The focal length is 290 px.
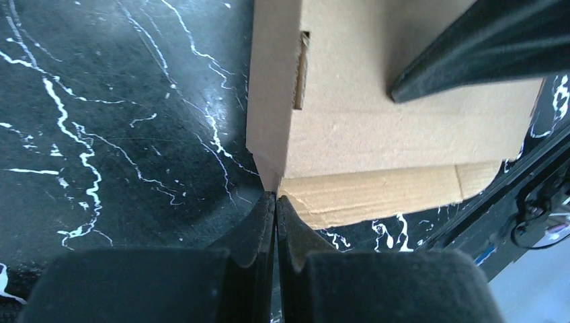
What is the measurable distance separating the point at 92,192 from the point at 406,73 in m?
0.160

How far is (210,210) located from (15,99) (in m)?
0.104

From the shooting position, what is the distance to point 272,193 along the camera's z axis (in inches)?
5.70

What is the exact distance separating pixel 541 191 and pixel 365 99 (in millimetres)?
348

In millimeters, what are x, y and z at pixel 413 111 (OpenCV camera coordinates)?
(67, -26, 145)

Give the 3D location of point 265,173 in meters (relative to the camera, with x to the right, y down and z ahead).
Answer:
(-0.008, 0.005, 0.158)

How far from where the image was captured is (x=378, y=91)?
133 mm

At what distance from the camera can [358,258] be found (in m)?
0.033

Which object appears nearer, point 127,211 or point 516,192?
point 127,211

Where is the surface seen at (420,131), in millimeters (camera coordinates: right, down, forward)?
(73, -17, 150)

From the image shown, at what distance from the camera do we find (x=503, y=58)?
0.376ft

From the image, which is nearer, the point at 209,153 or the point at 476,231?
the point at 209,153

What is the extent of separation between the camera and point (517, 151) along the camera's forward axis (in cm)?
19.3

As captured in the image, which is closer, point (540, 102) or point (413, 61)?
point (413, 61)

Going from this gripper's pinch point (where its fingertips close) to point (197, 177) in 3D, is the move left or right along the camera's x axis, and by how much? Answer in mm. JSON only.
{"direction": "left", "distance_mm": 44}

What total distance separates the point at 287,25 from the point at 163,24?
0.197 feet

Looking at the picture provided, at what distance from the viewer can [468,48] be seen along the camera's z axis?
10.4cm

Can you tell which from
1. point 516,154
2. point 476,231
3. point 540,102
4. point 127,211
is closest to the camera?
point 127,211

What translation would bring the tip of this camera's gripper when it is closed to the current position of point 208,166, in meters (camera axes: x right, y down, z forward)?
(-0.038, -0.016, 0.016)

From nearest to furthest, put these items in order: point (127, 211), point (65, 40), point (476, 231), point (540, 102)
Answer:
point (65, 40) < point (127, 211) < point (540, 102) < point (476, 231)

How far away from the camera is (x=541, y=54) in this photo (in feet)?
0.364

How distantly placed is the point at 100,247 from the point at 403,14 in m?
0.189

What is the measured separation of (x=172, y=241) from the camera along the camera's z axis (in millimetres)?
172

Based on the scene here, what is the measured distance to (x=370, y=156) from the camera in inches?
5.60

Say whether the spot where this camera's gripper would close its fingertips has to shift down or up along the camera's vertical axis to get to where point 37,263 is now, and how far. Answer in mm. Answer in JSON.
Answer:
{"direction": "down", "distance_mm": 32}

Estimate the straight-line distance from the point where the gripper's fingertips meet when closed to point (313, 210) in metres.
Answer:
0.032

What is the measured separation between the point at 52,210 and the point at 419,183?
0.703 ft
